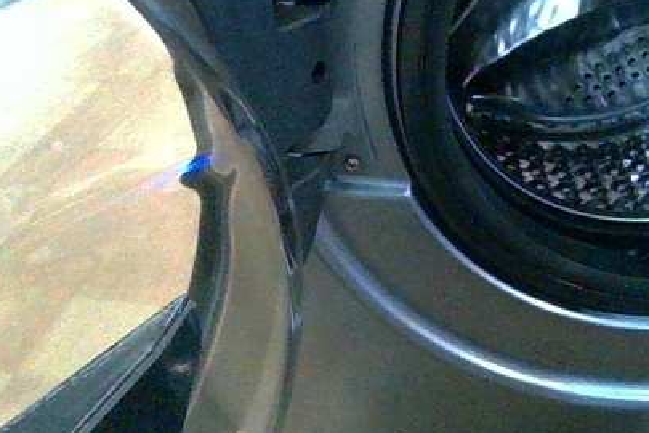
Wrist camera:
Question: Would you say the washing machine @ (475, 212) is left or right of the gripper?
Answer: right

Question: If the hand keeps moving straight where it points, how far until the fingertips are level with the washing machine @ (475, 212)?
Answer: 28.7 cm

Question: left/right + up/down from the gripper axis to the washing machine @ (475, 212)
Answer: right: 4.4 cm; down: 14.9 cm

